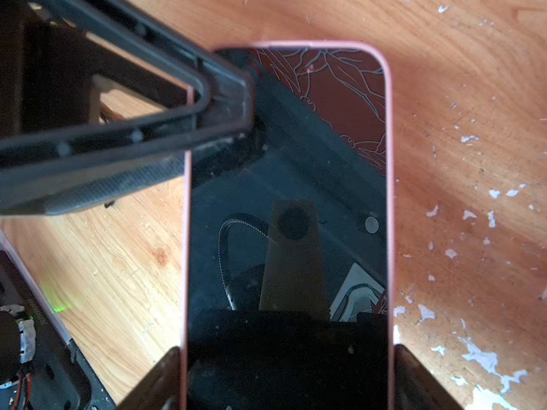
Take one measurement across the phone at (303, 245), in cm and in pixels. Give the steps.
Real span ≈ 7.7 cm
Edge pixels: (184, 245), (393, 245)
Apparent span = 393 - 184 = 209 px
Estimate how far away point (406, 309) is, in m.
0.15
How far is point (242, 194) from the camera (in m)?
0.10
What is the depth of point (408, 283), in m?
0.15
